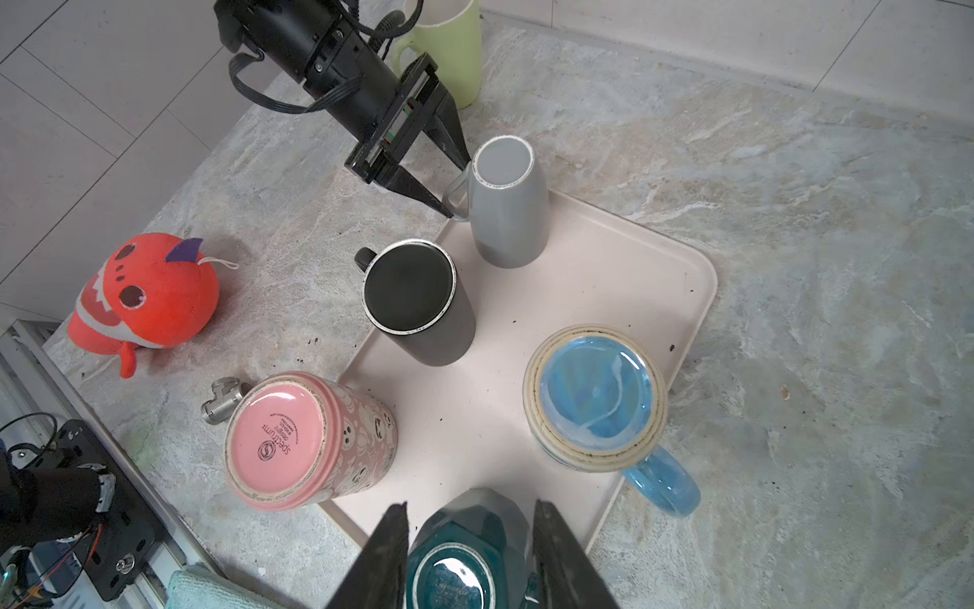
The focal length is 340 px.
### What's the fingertip-to-target distance if the target is the teal mug at 462,554 (mm)? No need to be exact. Digits only.
116

